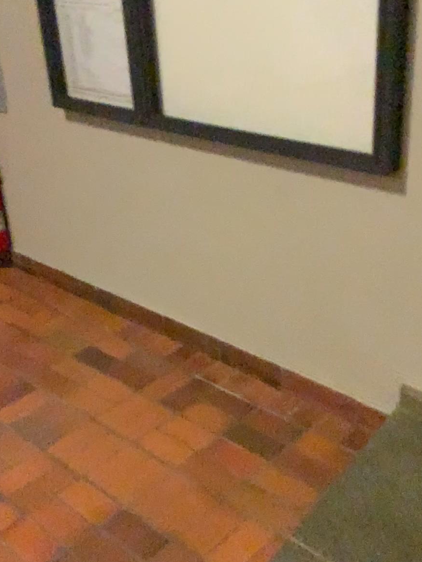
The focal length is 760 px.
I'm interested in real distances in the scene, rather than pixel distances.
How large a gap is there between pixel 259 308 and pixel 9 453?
95 centimetres

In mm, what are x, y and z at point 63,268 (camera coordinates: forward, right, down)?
(3446, -667, -56)

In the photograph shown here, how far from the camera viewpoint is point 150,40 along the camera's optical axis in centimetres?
248

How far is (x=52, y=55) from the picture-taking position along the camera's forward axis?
9.56ft

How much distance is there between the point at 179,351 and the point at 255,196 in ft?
2.56

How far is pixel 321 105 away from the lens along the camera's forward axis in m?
2.12

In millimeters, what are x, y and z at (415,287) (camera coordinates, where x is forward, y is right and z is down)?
(2133, 573, 16)

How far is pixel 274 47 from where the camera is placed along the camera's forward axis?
7.12 ft

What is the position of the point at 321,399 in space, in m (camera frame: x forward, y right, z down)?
(2.55, 0.37, 0.40)

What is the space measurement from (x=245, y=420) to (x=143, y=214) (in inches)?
34.9

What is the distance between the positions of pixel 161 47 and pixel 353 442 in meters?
1.41

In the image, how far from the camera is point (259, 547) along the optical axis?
2.03 metres

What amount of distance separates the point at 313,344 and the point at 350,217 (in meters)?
0.49

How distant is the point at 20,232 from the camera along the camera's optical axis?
3.63 metres

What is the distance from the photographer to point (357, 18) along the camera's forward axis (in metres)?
1.95

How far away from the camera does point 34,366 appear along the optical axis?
9.58ft

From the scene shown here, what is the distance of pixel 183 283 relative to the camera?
2873 millimetres
